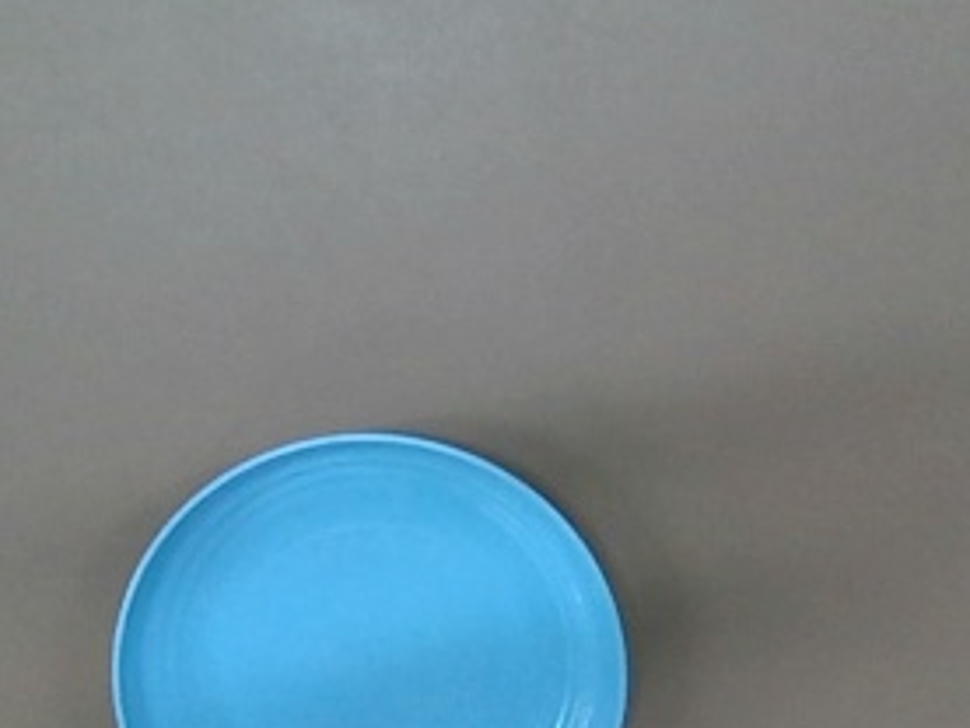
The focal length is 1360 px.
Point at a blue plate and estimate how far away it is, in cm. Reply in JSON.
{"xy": [369, 638], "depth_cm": 53.9}
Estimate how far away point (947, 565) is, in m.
0.548
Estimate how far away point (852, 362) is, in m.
0.525
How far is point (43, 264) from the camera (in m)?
0.503
